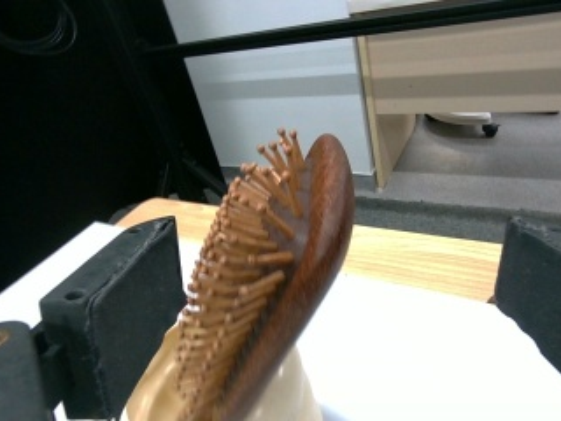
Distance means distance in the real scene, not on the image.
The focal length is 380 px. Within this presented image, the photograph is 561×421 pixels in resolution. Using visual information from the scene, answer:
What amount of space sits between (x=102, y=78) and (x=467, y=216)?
1.387 meters

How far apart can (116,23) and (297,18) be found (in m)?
0.583

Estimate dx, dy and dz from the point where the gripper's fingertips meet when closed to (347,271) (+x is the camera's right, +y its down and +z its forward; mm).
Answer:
(55, 57, 283)

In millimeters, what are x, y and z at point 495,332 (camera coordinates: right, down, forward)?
(162, 92, 275)

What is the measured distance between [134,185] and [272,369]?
1593 millimetres

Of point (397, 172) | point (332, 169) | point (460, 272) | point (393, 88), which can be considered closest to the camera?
point (332, 169)

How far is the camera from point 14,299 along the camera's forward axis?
0.473m

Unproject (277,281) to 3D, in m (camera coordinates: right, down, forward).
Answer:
(-0.001, 0.021, 0.112)

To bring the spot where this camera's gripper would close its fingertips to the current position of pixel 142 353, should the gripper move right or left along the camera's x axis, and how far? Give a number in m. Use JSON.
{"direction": "left", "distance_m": 0.045}

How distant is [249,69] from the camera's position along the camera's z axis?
1484 mm

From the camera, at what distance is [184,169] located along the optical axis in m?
1.559

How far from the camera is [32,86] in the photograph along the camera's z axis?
1249mm

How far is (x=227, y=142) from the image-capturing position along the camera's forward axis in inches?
68.90

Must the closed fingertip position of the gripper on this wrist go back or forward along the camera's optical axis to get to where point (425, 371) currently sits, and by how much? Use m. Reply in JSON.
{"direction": "forward", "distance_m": 0.155}

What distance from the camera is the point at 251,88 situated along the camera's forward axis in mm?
1525

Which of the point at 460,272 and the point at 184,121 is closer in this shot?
the point at 460,272

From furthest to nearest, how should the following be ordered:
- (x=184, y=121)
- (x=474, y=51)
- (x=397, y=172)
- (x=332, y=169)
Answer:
(x=397, y=172), (x=184, y=121), (x=474, y=51), (x=332, y=169)

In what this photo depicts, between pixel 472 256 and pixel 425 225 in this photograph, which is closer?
pixel 472 256

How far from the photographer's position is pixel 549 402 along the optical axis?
22.8cm

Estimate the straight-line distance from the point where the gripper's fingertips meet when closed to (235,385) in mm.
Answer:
59

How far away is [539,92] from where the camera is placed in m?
1.085

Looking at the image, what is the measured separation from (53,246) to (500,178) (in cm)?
167.5

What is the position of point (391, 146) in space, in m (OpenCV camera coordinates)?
(0.474, -0.272, 1.591)

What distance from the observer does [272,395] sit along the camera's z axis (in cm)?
18.1

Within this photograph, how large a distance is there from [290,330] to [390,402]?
183mm

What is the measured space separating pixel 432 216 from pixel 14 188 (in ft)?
4.599

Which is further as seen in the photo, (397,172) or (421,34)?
(397,172)
